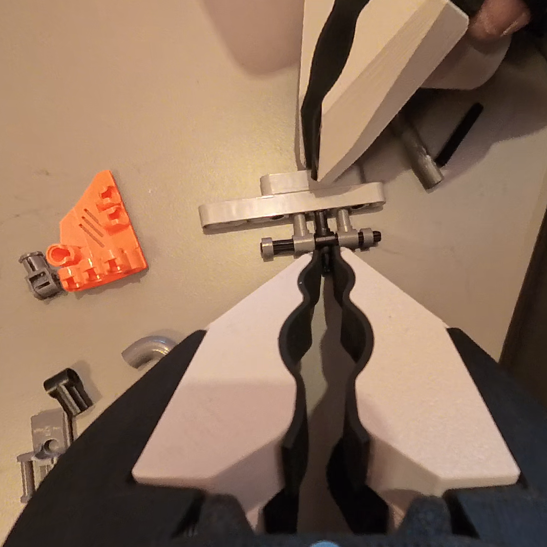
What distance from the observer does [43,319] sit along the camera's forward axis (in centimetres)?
15.2

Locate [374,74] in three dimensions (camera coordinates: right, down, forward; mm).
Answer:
(30, -55, 110)

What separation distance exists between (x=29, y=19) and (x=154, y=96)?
5.1cm

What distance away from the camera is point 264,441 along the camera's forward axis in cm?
6.8

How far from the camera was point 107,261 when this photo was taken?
140mm

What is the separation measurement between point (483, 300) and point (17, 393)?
0.178 metres

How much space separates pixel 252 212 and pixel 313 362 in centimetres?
6.2

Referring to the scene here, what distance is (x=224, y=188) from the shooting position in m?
0.158

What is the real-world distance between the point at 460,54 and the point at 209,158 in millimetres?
95

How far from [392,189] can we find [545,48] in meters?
0.095

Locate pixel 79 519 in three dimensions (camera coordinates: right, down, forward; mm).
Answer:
(-28, 36, 61)

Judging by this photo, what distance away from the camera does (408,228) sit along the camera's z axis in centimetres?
15.7

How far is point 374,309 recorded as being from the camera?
98mm

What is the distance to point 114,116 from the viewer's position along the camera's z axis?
16.1 centimetres

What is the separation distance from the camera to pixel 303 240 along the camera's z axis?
0.149 metres

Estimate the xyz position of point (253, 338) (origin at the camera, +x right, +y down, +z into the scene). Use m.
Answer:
(-0.004, 0.015, 0.093)

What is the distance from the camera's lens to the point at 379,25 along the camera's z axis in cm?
10.6
